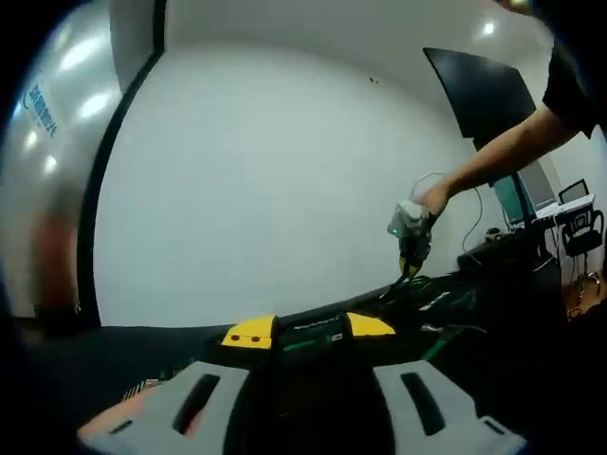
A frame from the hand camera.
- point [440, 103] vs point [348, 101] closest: point [348, 101]
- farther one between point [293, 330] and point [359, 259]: point [359, 259]
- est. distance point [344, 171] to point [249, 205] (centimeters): 46.6
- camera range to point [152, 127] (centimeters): 58.1
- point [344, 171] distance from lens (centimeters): 89.2
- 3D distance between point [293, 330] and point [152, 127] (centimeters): 91.5
